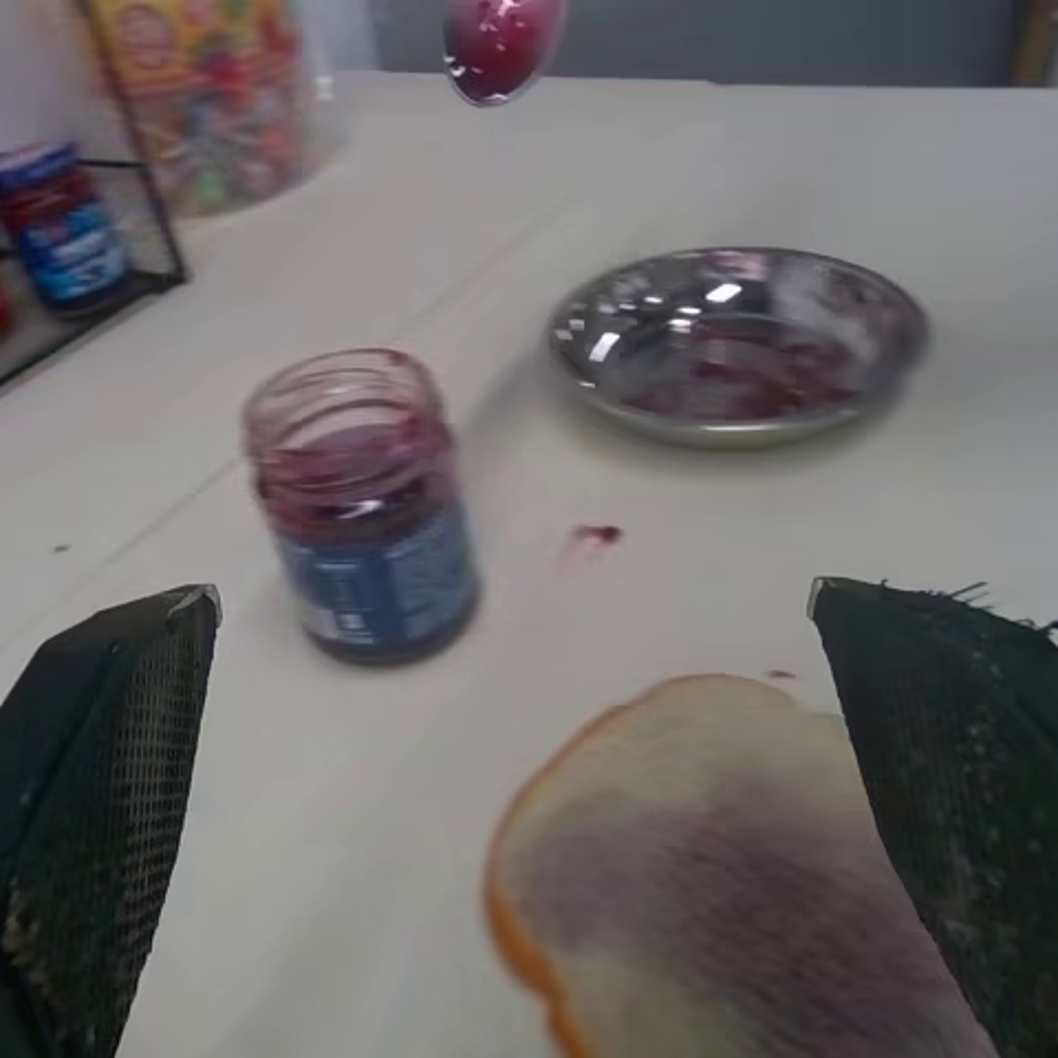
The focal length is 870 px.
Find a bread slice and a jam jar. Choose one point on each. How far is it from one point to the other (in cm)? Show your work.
Bread slice: at (732, 882), depth ≈ 18.2 cm
Jam jar: at (362, 503), depth ≈ 21.7 cm
Offset across the image ≈ 11.5 cm
Depth offset = 21.7 - 18.2 = 3.5 cm
Distance = sqrt(offset across the image^2 + depth offset^2) = sqrt(11.5^2 + 3.5^2) = 12.0 cm
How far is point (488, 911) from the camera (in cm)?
19.0
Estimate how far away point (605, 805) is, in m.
0.199
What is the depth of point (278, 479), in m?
0.219
